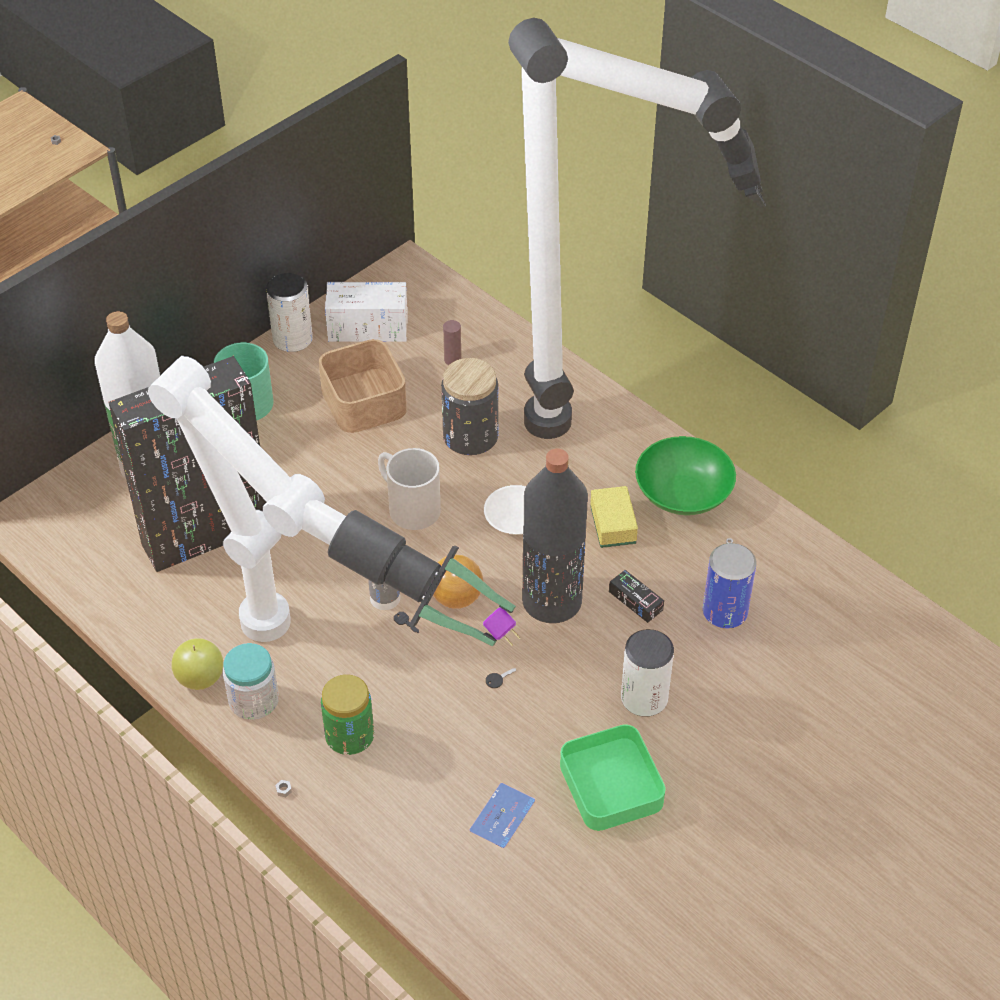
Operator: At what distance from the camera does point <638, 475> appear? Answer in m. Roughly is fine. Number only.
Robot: 2.8
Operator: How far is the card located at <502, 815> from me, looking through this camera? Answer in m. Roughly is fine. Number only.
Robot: 2.4
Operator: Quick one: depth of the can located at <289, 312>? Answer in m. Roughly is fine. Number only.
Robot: 2.9
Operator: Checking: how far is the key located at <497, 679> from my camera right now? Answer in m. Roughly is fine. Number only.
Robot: 2.6
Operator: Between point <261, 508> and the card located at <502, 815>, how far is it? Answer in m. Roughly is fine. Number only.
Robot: 0.6
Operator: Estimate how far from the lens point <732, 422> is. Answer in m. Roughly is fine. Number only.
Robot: 3.9
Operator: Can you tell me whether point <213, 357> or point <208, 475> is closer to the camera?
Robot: point <208, 475>
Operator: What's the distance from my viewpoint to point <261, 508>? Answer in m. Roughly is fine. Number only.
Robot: 2.7
